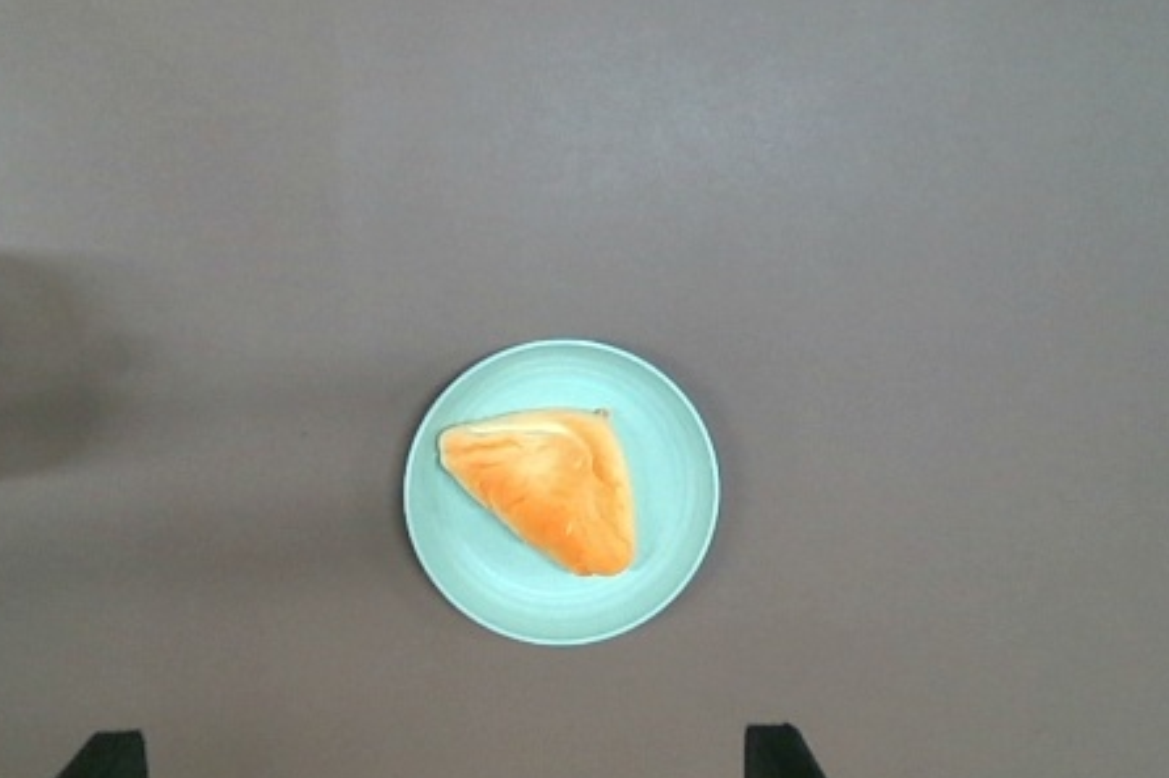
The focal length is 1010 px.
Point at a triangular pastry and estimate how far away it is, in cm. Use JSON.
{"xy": [546, 470], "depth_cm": 61.7}
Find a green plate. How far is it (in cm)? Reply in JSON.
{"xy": [522, 595], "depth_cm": 65.9}
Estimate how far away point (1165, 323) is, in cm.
65.9
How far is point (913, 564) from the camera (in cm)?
67.7
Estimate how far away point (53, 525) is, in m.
0.66
